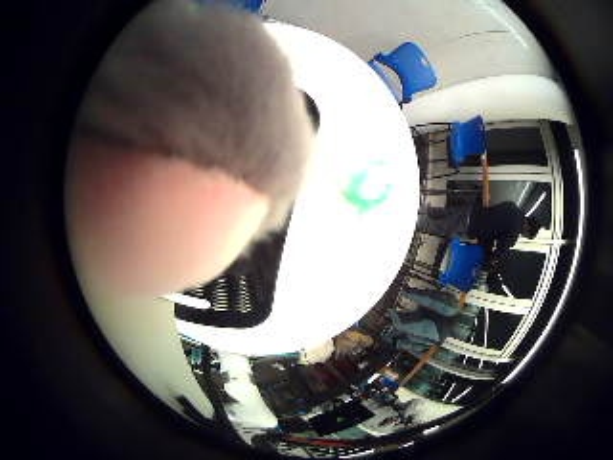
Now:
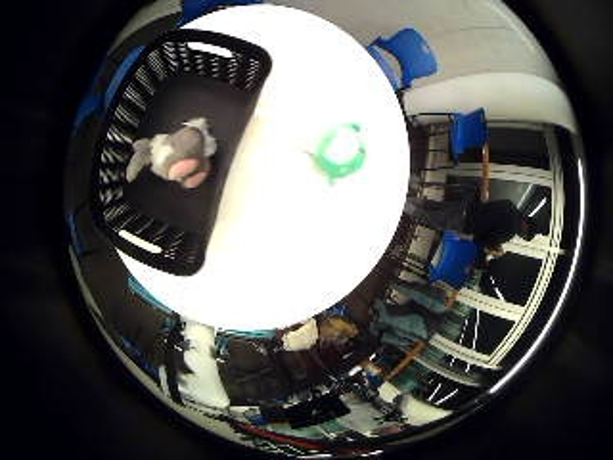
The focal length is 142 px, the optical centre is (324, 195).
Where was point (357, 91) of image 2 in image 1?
[374, 120]
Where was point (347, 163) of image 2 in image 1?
[375, 198]
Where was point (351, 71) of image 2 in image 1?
[367, 100]
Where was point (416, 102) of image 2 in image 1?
[416, 114]
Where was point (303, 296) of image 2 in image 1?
[333, 315]
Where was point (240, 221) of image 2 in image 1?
hidden
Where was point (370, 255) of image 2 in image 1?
[386, 271]
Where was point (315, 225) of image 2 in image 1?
[344, 252]
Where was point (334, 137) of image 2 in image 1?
[365, 176]
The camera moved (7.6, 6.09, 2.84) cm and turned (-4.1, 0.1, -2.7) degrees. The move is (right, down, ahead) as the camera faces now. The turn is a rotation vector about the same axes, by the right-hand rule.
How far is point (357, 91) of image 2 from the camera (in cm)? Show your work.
Same point in image 1: (374, 120)
Lens distortion: too large to triangulate
Depth ≈ 39.0 cm
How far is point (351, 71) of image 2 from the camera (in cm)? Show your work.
Same point in image 1: (367, 100)
Lens distortion: too large to triangulate
Depth ≈ 37.0 cm
